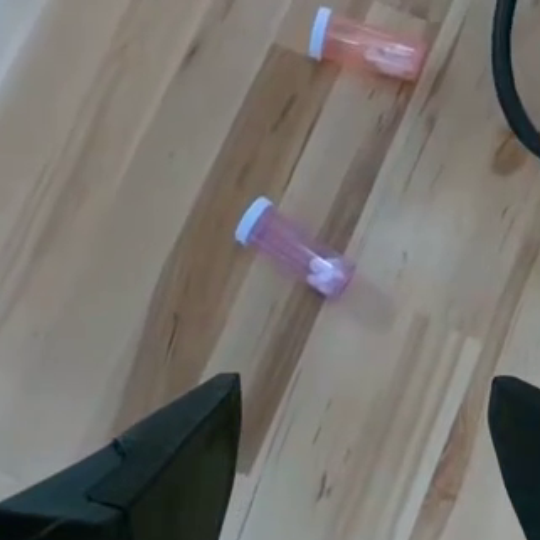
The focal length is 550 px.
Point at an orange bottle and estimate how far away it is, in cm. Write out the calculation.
Position in the image: (347, 42)
Opposite edges: (313, 30), (421, 67)
Span in pixels = √((421 − 313)² + (67 − 30)²) = 114 px
Real span ≈ 6.6 cm
Depth = focal length × real span / span in pixels = 550 × 6.6 / 114 = 31.8 cm
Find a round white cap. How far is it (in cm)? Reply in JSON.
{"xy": [261, 204], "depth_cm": 28.4}
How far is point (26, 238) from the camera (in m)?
0.303
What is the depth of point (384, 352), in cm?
29.7
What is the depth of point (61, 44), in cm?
31.9
